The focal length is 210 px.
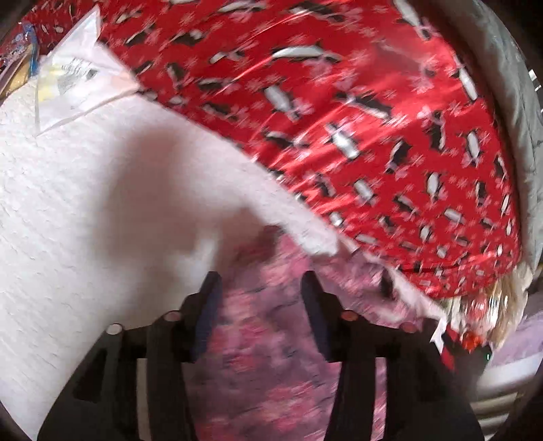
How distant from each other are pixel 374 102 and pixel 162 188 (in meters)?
0.216

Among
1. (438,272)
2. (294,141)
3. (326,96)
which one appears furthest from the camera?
(438,272)

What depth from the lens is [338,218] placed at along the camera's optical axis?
0.309 m

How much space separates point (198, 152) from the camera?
0.646 ft

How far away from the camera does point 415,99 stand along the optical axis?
5.47 inches

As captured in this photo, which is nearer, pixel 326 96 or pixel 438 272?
pixel 326 96

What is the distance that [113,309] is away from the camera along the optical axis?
10.1 centimetres

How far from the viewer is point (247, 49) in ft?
0.504

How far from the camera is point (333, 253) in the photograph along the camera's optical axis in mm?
248

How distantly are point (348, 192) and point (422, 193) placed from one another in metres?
0.109

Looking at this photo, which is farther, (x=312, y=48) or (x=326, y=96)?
(x=326, y=96)

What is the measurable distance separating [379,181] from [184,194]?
0.226 m

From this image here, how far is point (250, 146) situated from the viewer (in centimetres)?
25.2

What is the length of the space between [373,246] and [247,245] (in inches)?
10.38

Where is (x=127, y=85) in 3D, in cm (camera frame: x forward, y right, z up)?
(17.3, -16.3, 16.6)

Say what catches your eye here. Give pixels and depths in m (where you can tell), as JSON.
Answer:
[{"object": "white textured cloth", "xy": [85, 221], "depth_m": 0.110}, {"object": "label", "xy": [71, 81]}]

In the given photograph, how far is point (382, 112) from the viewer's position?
16.6 cm

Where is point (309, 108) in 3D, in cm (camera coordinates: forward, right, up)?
(19.1, 4.9, 11.9)
